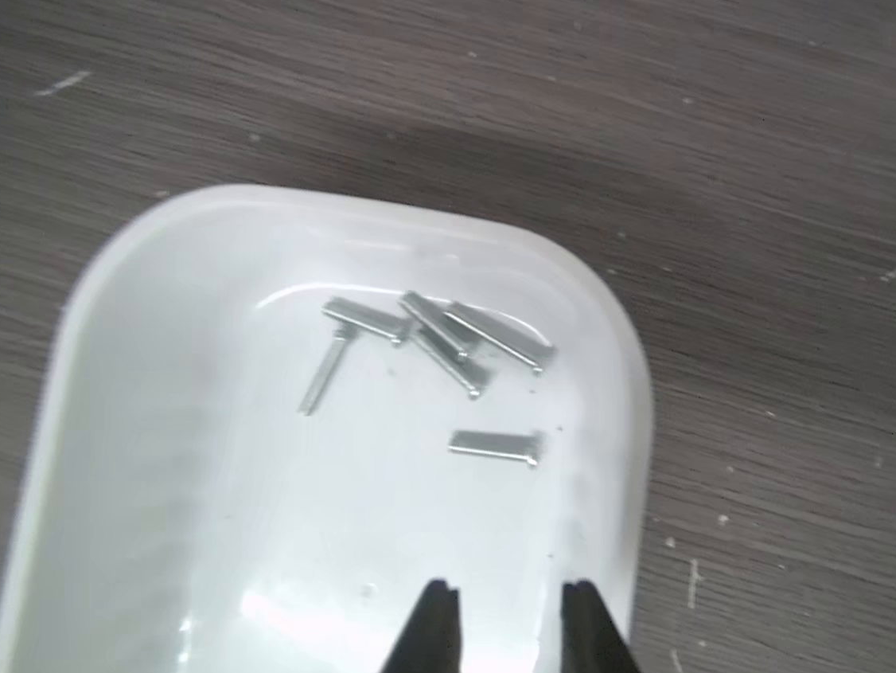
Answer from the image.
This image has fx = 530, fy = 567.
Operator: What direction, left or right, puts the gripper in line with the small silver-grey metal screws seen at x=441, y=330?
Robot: left
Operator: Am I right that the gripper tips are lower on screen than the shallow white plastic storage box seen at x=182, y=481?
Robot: yep
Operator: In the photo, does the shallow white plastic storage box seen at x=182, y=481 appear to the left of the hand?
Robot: yep
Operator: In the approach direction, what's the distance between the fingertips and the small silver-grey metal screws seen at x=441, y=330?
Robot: 11 centimeters
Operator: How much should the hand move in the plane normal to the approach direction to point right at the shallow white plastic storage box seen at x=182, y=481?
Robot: left 12 centimeters; down 5 centimeters
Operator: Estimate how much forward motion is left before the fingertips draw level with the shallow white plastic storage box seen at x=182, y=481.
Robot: 8 centimeters
